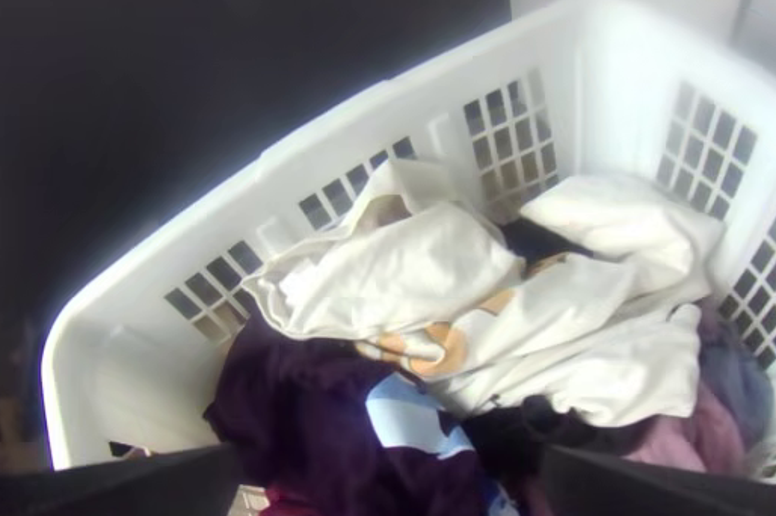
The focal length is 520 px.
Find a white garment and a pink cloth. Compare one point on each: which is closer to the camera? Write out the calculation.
White garment: at (411, 260), depth ≈ 38.3 cm
Pink cloth: at (693, 444), depth ≈ 32.7 cm
Depths: 32.7 < 38.3
Closer to the camera: pink cloth
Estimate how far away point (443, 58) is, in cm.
35.4
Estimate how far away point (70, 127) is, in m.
0.718
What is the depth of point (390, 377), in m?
0.350
